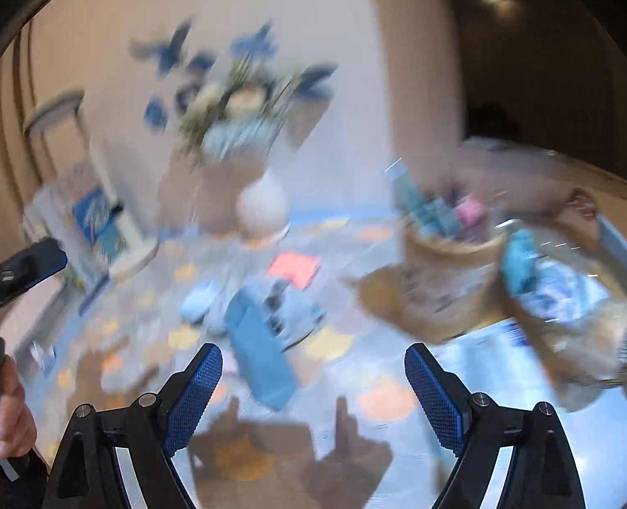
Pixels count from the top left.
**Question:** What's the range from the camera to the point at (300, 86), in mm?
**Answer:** 342

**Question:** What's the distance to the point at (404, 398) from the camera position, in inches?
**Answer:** 7.6

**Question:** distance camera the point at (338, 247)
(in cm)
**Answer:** 38.4

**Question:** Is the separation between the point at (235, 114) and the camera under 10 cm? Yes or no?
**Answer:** No

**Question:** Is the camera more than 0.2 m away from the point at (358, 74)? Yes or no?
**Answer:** Yes

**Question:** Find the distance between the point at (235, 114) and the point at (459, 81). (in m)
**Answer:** 0.315

